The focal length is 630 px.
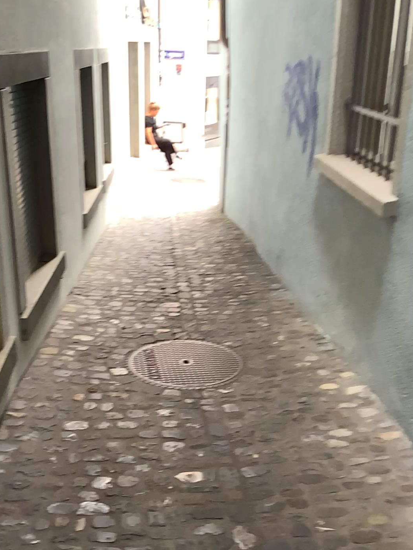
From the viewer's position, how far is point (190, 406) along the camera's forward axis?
3.22 metres

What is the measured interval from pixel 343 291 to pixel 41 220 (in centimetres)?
201

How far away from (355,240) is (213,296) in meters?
1.51

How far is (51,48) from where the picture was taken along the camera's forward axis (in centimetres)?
406

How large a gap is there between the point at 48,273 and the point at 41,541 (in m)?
2.33

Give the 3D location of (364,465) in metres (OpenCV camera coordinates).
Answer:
(0.68, 0.82, 2.67)

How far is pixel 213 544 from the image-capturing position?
7.25 feet

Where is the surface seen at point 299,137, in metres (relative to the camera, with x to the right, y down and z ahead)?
(0.71, -1.05, 4.81)

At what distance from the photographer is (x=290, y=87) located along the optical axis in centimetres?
499

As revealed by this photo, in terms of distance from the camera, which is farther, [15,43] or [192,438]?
[15,43]

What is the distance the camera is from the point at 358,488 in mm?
2520

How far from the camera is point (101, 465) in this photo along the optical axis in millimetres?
2658

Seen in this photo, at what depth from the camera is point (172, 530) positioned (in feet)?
7.48

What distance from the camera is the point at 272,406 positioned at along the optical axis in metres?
3.22

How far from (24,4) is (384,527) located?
10.1 ft

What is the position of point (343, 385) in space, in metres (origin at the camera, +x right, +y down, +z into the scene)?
(0.75, 0.60, 3.40)

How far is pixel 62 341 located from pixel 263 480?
178cm

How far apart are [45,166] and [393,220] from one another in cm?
231

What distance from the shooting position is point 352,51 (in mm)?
3950
